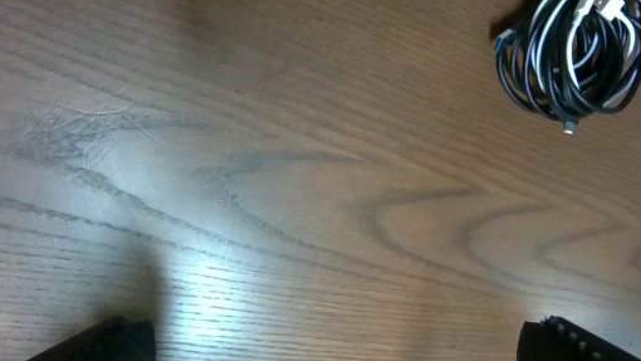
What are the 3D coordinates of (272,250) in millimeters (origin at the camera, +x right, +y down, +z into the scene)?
(-35, 51, 295)

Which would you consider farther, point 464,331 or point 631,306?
point 631,306

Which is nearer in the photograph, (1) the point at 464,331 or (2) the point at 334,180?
(2) the point at 334,180

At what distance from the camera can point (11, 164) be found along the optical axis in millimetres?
233

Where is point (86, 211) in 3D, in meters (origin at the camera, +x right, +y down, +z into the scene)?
(-0.142, 0.019, 0.252)

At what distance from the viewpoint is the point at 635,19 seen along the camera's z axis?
10.85 inches

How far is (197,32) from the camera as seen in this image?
23.7cm

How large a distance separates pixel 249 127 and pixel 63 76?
103 mm

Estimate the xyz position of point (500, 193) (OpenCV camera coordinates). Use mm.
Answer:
(153, 11, 338)

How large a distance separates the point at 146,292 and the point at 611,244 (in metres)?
0.436

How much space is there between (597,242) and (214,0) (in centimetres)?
41.0

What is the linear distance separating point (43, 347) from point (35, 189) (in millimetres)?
112

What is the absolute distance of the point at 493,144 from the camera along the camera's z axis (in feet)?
1.048

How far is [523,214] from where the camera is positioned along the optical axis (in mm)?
353

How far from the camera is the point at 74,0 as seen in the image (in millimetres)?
217

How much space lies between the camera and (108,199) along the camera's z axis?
253mm

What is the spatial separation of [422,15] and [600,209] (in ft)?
0.880

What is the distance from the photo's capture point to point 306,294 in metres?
0.316

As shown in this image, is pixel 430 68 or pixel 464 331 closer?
pixel 430 68

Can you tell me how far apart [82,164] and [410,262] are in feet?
0.803

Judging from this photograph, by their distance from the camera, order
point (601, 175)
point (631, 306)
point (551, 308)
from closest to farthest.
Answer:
1. point (601, 175)
2. point (551, 308)
3. point (631, 306)

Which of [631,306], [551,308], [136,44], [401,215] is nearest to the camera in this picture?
[136,44]

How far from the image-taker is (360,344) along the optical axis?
0.349m
